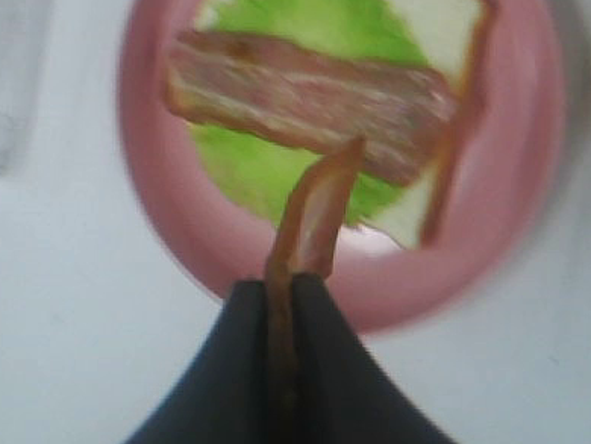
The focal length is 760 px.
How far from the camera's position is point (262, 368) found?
0.324 feet

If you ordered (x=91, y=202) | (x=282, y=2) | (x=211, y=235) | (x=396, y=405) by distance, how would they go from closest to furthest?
1. (x=396, y=405)
2. (x=282, y=2)
3. (x=211, y=235)
4. (x=91, y=202)

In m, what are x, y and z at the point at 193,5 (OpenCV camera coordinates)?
(-0.050, -0.105, 0.359)

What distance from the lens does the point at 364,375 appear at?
91mm

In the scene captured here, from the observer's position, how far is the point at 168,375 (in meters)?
0.393

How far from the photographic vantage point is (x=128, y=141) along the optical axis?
36.0cm

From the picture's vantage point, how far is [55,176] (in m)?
0.417

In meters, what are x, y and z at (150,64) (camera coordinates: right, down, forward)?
(-0.071, -0.077, 0.364)

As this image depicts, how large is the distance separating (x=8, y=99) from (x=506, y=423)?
0.308 m

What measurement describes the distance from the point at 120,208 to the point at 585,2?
0.245 m

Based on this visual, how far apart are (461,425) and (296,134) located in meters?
0.143

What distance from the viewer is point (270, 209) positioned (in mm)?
338

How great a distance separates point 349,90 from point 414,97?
28mm

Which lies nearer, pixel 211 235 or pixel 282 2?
pixel 282 2

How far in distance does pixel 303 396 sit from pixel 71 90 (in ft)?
1.157

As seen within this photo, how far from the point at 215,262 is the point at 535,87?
0.529ft

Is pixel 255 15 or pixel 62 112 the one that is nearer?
pixel 255 15

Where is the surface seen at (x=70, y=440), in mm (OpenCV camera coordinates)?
(-120, 115, 419)

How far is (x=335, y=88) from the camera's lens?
0.319 metres

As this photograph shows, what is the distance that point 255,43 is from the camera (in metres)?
0.332

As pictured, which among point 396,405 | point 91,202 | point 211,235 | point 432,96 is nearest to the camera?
point 396,405

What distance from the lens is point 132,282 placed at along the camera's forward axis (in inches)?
15.75
